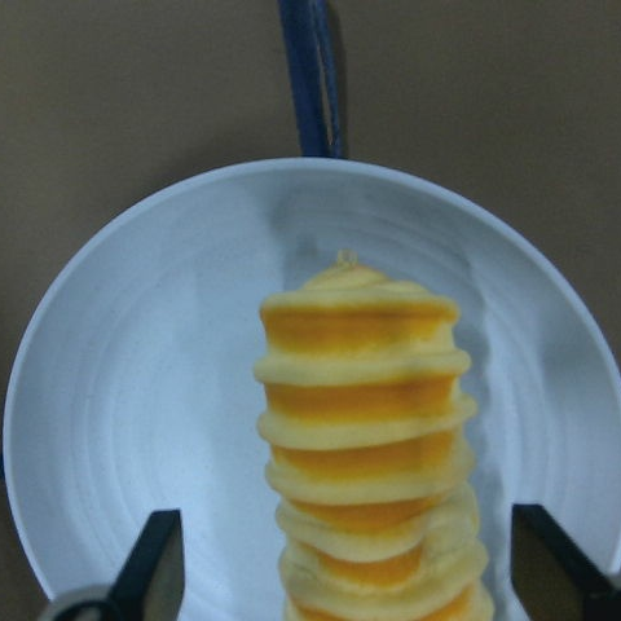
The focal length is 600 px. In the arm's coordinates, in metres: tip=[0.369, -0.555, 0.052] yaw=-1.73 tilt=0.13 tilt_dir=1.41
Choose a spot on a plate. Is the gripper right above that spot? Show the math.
Plate: pixel (136, 401)
Where the gripper would land: (344, 517)
Offset right in the image: about -0.079 m
Offset up in the image: about 0.019 m
Image right, in the arm's axes = (cos(yaw), sin(yaw)) = (cos(-1.73), sin(-1.73)) = (-0.159, -0.987)
Image up, in the arm's axes = (-sin(yaw), cos(yaw)) = (0.987, -0.159)
Move = offset right * image right + offset up * image up = -0.079 * (-0.159, -0.987) + 0.019 * (0.987, -0.159) = (0.031, 0.075) m
New position = tip + move = (0.369, -0.555) + (0.031, 0.075) = (0.400, -0.480) m
Distance to move = sqrt(0.031^2 + 0.075^2) = 0.081 m
Lined up (within 0.02 m)? 0.081 >= 0.02, so no
